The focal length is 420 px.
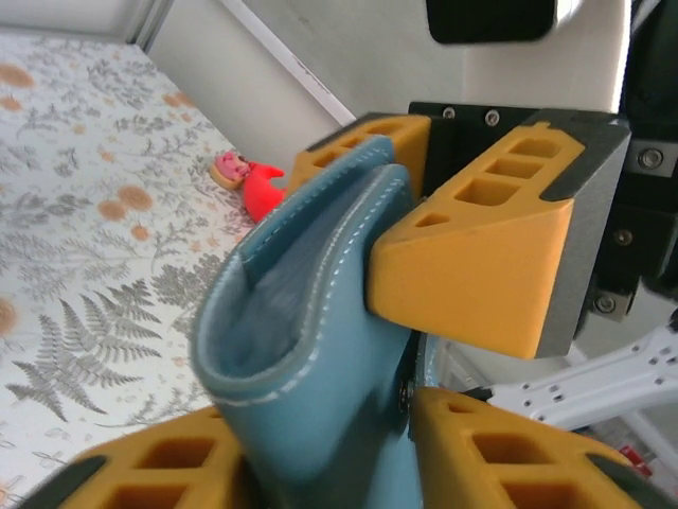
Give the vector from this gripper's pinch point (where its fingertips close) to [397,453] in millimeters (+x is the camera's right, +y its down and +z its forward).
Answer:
(13, 11, 2)

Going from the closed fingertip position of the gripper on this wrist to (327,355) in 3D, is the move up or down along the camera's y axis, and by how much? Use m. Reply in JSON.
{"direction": "up", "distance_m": 0.020}

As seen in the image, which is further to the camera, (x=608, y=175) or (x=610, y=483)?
(x=608, y=175)

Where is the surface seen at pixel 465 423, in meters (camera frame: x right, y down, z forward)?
(0.023, 0.030, 0.073)

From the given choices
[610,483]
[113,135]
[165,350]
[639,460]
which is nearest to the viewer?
[610,483]

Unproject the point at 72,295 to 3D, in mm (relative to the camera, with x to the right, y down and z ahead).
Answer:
(-240, 37, 379)

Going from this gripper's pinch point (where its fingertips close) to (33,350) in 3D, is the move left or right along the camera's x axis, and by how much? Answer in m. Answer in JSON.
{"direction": "left", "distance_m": 0.244}

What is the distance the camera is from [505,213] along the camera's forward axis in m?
0.077

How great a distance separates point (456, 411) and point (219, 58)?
33.91 inches

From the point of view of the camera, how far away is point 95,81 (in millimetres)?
589

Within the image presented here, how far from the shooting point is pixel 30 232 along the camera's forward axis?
15.30 inches

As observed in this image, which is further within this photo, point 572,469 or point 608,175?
point 608,175

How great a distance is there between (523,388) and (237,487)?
0.436 metres

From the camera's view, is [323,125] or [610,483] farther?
[323,125]

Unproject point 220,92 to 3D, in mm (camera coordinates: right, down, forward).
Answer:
(-226, -321, 825)

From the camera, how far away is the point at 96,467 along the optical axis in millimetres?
61

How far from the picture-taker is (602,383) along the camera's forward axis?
15.65 inches

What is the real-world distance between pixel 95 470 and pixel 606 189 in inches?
4.28

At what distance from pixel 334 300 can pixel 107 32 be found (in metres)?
0.862

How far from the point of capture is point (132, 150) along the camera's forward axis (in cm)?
55.1

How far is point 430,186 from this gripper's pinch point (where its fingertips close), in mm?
78

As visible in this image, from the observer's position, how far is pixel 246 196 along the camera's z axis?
620mm

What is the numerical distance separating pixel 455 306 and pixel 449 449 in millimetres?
26

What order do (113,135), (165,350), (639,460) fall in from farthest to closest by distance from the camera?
1. (639,460)
2. (113,135)
3. (165,350)

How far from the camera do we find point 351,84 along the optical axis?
0.732 metres

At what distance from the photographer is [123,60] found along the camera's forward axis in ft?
2.174

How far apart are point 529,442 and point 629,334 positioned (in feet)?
2.621
